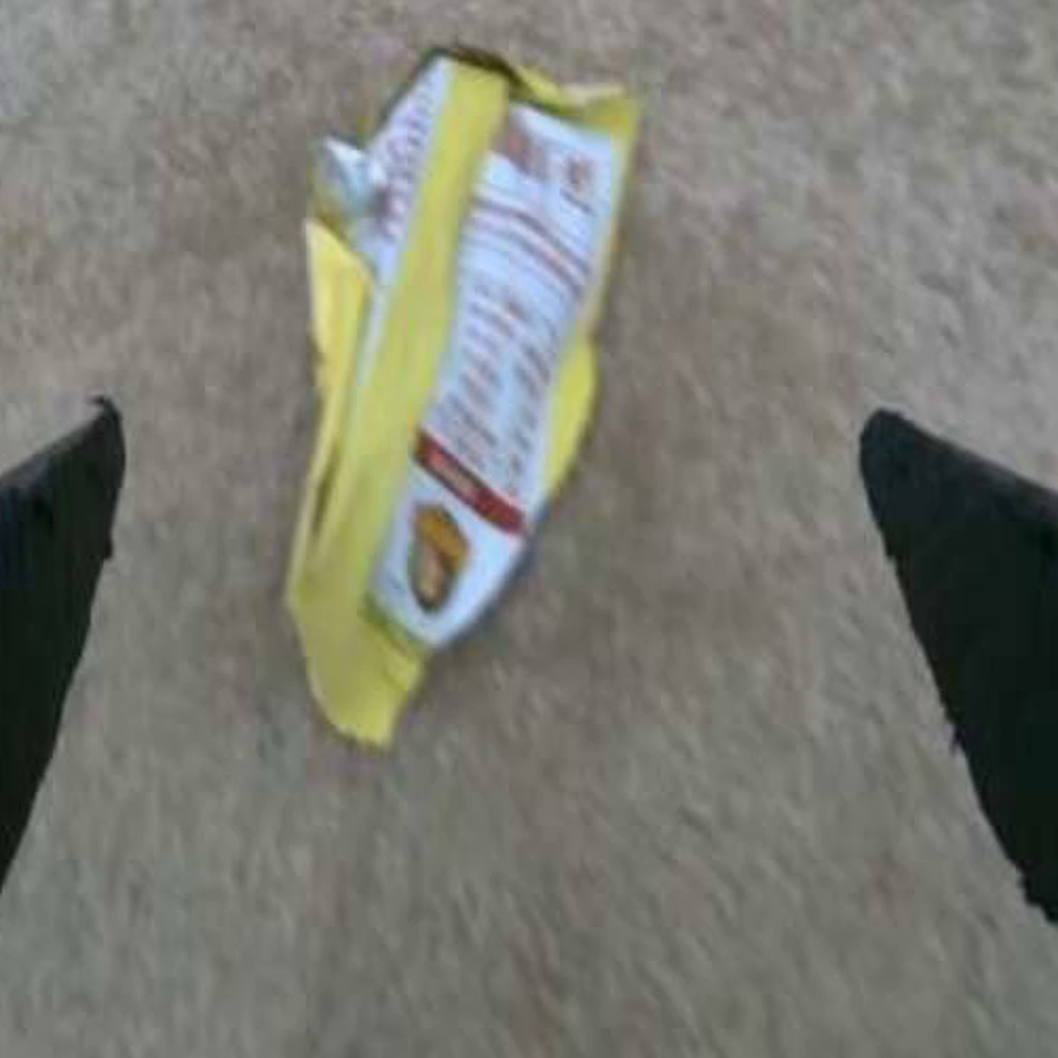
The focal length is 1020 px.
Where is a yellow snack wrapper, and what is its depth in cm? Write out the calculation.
Position in the image: (459, 235)
Opposite edges: (318, 382), (585, 424)
Size in pixels = sqrt((585 - 318)^2 + (424 - 382)^2) = 270 px
True size ≈ 5.4 cm
Distance = focal length * true size / size in pixels = 1020 * 5.4 / 270 = 20.4 cm
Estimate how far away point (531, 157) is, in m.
0.205
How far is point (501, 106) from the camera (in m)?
0.205
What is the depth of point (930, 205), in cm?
20.5
